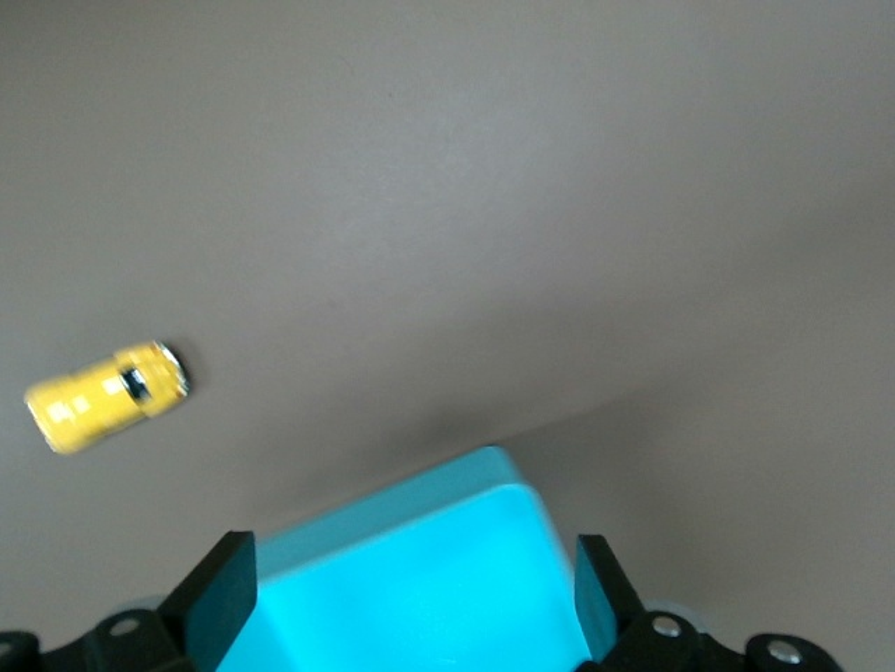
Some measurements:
Prompt: Is the yellow beetle car positioned to the left or right of the gripper in this frame?
Response: left

Prompt: How far must you still advance to be level with the yellow beetle car, in cm? Number only.
Response: 20.3

Prompt: In the tool frame, what's the up/down move from the current aim to the yellow beetle car, in cm? Number only. Count up as positive.
Response: +0.3

